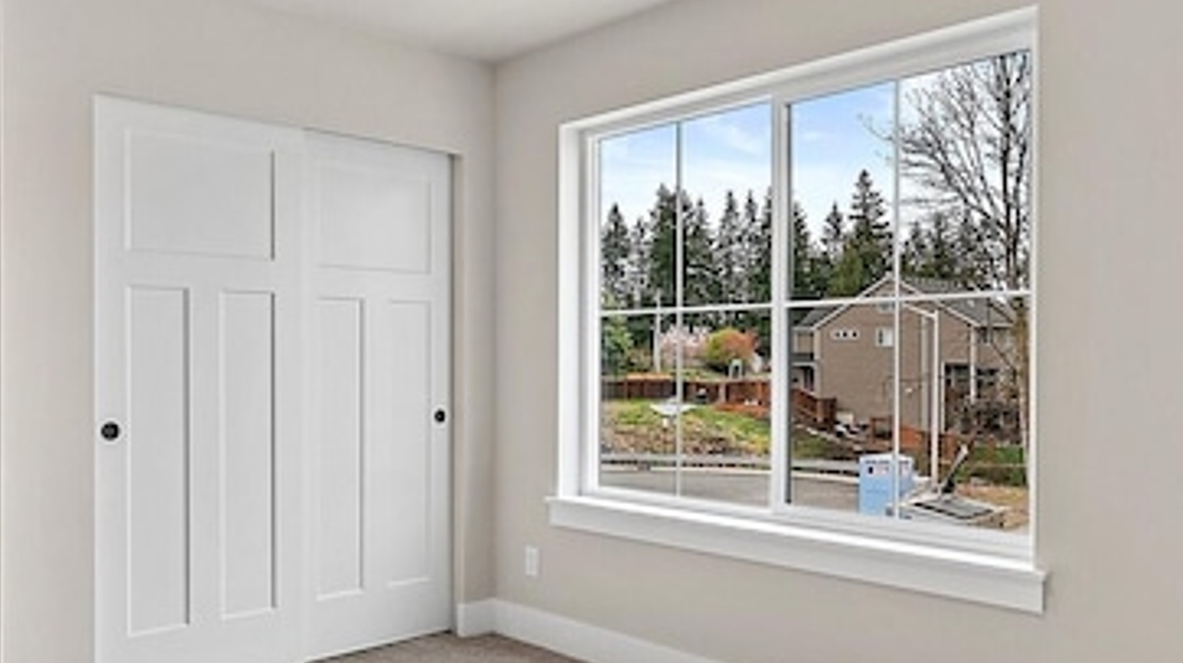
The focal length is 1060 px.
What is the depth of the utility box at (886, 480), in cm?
331.1
